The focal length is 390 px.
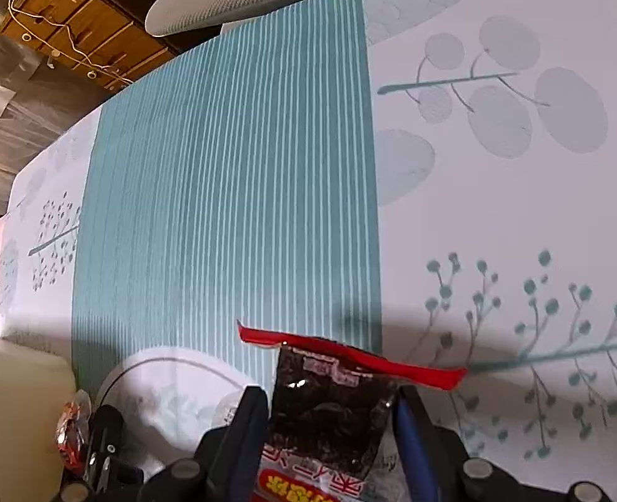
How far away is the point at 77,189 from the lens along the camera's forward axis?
0.271 metres

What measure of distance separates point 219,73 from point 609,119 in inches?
8.47

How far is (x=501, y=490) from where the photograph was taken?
0.059 meters

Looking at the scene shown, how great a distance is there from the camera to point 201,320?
18.5 cm

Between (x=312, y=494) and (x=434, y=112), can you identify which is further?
(x=434, y=112)

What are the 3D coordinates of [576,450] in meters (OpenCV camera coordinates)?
(0.100, 0.072, 0.102)

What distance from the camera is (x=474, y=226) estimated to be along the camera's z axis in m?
0.138

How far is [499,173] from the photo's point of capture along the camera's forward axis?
0.137 meters

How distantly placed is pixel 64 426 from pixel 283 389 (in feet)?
0.510

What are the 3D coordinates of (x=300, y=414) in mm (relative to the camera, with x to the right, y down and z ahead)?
(-3, 51, 112)

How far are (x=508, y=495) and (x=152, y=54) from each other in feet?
4.150

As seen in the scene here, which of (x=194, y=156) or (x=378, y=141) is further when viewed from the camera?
(x=194, y=156)

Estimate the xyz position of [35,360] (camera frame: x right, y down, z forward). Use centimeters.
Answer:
(-18.7, 6.7, 20.4)

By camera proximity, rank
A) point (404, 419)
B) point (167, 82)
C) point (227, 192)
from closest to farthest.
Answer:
point (404, 419) → point (227, 192) → point (167, 82)

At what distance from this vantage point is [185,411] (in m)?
0.180

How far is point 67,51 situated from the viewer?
88.3cm

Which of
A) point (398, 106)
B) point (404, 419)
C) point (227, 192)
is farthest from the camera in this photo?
point (227, 192)

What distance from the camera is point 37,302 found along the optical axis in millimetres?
275

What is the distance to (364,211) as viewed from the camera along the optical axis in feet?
0.522

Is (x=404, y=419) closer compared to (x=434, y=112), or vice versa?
(x=404, y=419)

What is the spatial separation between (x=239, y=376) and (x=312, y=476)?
0.223 ft

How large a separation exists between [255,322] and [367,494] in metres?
0.090

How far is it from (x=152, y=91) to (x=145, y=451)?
0.241 meters
